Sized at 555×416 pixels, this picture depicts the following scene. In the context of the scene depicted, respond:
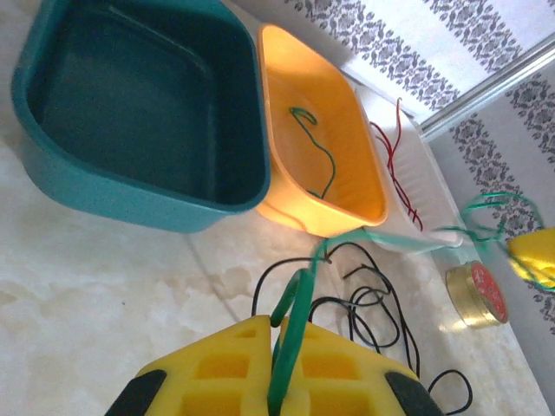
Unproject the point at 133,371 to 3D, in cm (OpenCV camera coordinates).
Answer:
(-8.3, 9.6, 20.1)

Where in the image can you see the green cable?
[295,303]

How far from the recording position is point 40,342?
0.590 ft

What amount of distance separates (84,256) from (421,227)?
0.433 metres

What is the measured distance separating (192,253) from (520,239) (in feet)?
0.829

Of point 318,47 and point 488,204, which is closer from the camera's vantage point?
point 318,47

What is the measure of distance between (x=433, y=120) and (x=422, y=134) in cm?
6.6

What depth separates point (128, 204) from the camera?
20.5 cm

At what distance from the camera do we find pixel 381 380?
62 millimetres

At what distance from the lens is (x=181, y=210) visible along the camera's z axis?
0.212 m

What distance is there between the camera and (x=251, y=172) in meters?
0.273

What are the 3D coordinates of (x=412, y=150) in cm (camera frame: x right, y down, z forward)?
(22.8, -9.8, 55.0)

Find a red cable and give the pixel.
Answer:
(390, 165)

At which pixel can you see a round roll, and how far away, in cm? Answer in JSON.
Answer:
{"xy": [479, 295], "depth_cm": 48.0}

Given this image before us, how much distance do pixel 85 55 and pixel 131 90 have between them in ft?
0.141

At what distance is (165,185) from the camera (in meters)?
0.274

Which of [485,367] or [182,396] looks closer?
[182,396]

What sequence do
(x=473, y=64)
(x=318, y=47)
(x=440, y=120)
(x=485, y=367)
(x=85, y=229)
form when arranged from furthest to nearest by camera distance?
(x=440, y=120)
(x=473, y=64)
(x=318, y=47)
(x=485, y=367)
(x=85, y=229)

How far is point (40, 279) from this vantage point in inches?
7.60

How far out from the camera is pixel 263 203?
308 mm
